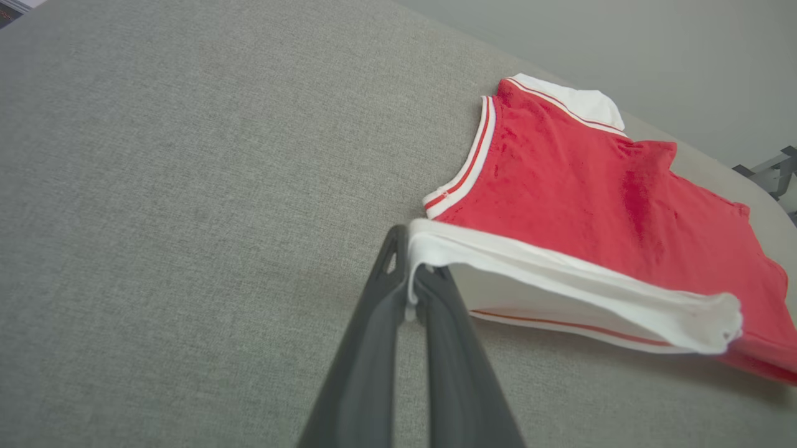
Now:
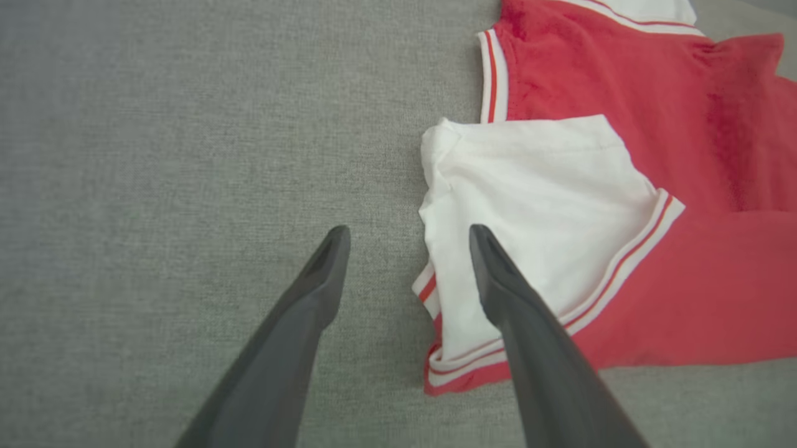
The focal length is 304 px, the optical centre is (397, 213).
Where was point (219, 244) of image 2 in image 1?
[306, 158]
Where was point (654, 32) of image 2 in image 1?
[593, 127]
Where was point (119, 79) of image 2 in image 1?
[266, 59]
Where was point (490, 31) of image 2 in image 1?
[489, 97]
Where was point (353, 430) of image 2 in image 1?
[361, 287]
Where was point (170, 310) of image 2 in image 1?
[267, 182]
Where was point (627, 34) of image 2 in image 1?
[574, 123]
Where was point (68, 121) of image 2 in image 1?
[230, 70]
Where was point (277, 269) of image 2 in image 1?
[337, 181]
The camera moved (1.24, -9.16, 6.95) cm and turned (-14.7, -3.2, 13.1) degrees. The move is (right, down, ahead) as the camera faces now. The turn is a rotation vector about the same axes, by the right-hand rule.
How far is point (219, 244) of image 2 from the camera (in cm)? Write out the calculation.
Same point in image 1: (306, 158)
Lens distortion: small
Corrected for the turn = (306, 158) rotated by (14.7, 3.2, -13.1) degrees = (298, 96)
Parallax in y = 96 − 244 = -148 px
Pixels from centre = 96 − 213 = -117 px
Depth = (focal length × move down − pixels from centre × move ahead) / parallax = (304 × (-9.16) − (-117) × 6.95) / (-148) = (-2784.64 − (-813.15)) / (-148) = -1971.49 / (-148) = 13.3 cm
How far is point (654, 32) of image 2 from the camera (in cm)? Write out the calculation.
Same point in image 1: (593, 127)
Lens distortion: too large to triangulate
Depth by eye ≈ 21.0 cm
